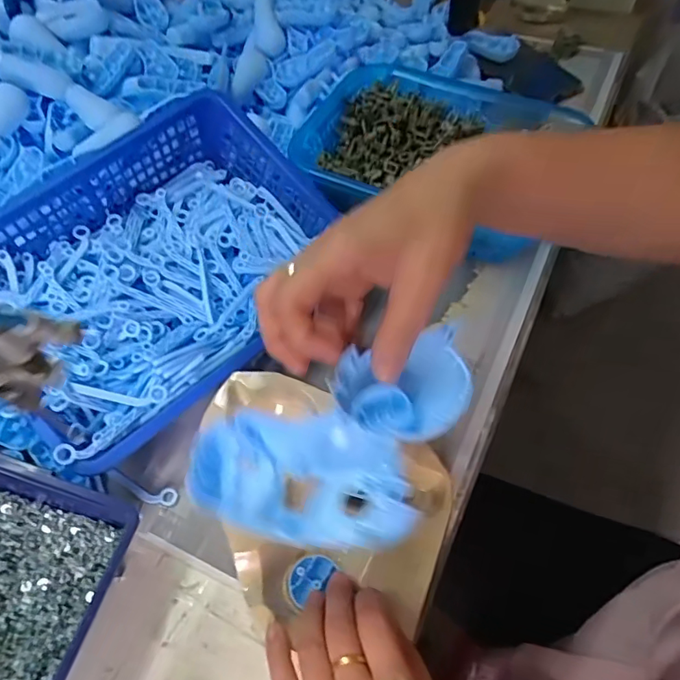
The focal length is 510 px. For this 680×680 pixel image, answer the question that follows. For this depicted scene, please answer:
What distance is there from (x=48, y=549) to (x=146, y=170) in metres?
0.327

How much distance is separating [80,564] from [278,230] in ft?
1.021

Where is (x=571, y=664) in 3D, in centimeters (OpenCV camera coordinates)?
(17.1, 24.2, 36.6)

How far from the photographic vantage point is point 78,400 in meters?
0.352

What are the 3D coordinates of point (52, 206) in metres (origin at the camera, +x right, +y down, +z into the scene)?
(-0.238, -0.108, 0.420)

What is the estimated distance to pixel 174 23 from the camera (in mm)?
616

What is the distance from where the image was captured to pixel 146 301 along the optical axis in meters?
0.415

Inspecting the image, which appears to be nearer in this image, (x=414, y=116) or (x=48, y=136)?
(x=48, y=136)

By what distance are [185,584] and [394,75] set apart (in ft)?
1.755

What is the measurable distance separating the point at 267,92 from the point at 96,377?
386 millimetres

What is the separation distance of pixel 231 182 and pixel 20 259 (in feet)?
0.634

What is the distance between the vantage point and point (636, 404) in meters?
1.233

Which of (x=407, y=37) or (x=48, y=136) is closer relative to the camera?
(x=48, y=136)

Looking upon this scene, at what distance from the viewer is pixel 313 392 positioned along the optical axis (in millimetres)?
370

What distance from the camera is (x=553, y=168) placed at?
0.291 m

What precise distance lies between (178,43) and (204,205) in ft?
0.836

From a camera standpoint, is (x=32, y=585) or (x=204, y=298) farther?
(x=204, y=298)

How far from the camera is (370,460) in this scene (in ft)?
0.889

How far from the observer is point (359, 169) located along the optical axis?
54.7 cm

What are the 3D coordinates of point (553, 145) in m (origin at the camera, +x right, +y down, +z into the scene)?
(0.113, -0.102, 0.299)

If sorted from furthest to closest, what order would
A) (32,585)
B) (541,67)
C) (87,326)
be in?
(541,67) → (87,326) → (32,585)

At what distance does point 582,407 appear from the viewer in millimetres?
1255

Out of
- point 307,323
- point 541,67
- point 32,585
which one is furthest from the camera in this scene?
point 541,67
